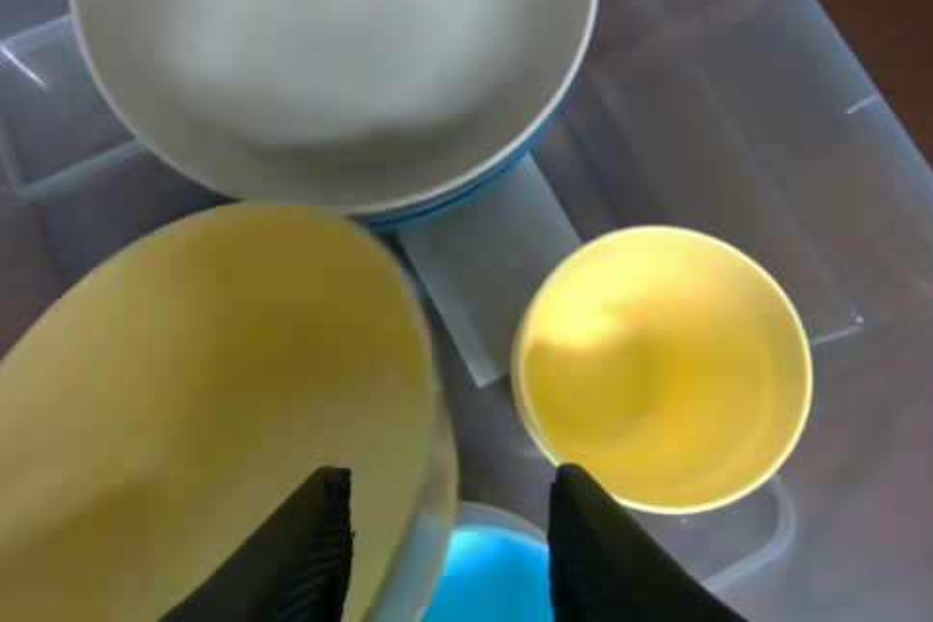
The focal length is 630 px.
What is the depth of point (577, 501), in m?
0.079
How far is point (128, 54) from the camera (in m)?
0.204
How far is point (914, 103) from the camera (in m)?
0.297
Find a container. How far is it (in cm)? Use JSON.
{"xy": [725, 133], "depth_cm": 29.2}
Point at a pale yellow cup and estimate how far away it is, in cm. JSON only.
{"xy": [666, 368], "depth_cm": 23.3}
